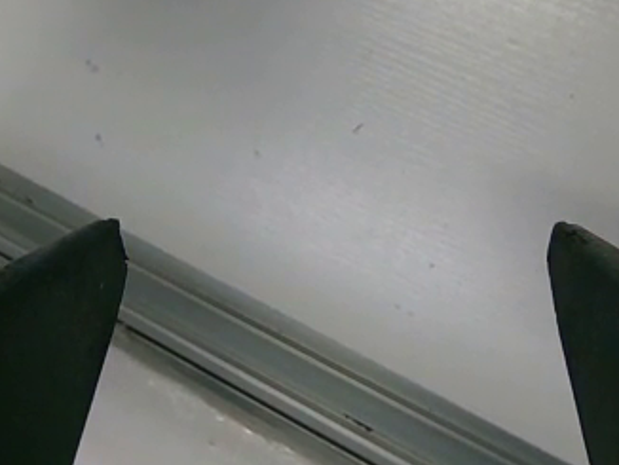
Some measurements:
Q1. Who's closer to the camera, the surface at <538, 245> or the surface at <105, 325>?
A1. the surface at <105, 325>

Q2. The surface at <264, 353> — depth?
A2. 42 centimeters

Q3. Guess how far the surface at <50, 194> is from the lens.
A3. 46 centimeters

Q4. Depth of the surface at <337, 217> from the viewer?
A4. 37 centimeters

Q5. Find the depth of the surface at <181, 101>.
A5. 39 centimeters

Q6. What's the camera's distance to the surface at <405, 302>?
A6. 36 centimeters

